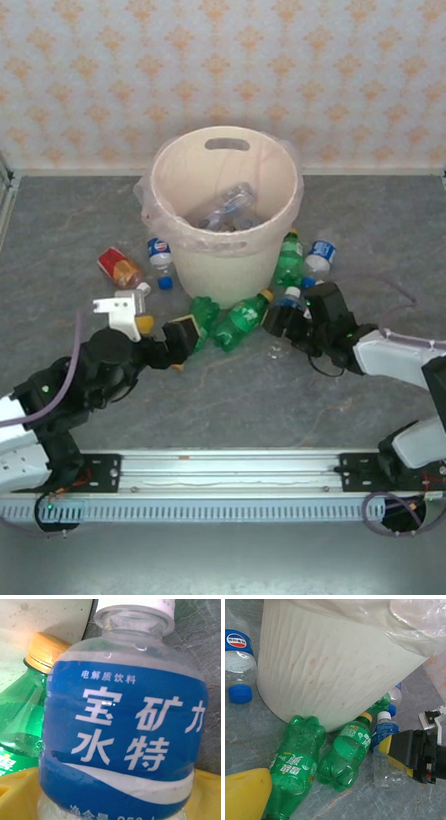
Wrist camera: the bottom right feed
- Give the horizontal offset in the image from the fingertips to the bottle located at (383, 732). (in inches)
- Right 1.9 in.
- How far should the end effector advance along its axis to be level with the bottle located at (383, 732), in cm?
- 22.7 cm.
